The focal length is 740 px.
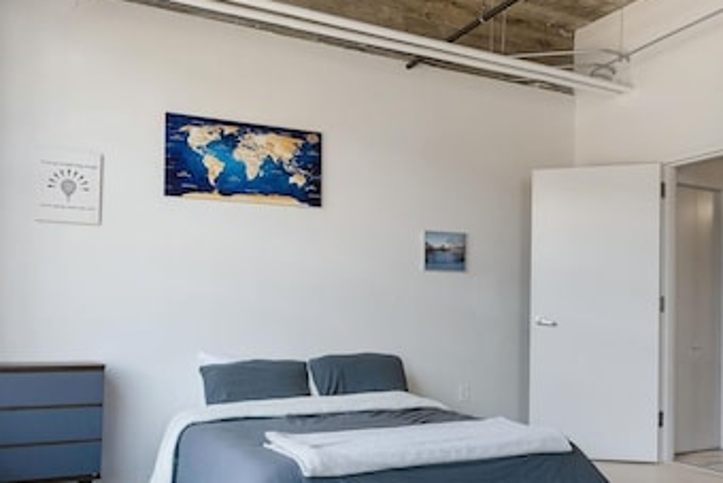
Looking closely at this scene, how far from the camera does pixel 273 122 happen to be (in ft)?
16.8

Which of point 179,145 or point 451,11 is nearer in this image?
point 179,145

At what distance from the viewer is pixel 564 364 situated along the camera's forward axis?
214 inches

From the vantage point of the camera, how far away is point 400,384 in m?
4.99

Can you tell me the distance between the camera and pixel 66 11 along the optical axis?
15.3ft

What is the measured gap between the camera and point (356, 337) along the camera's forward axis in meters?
5.21

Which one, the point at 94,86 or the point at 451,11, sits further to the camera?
the point at 451,11

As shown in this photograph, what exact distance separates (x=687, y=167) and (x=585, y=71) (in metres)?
1.16

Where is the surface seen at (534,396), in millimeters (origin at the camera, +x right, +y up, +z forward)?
(1333, -1192, 5509)

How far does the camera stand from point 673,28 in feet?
17.3

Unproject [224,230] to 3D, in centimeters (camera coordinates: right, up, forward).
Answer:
(-86, 6, 490)

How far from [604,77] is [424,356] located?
265cm

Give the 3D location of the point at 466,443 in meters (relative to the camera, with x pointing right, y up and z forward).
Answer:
(0.46, -0.88, 3.13)

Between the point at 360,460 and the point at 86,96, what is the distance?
2913 millimetres

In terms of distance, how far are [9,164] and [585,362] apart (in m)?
3.98

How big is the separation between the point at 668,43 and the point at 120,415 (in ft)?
14.8

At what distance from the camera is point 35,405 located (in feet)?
13.0

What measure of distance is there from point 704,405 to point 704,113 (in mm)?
2312

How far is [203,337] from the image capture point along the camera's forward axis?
4774mm

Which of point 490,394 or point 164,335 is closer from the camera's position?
point 164,335

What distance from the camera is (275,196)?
199 inches
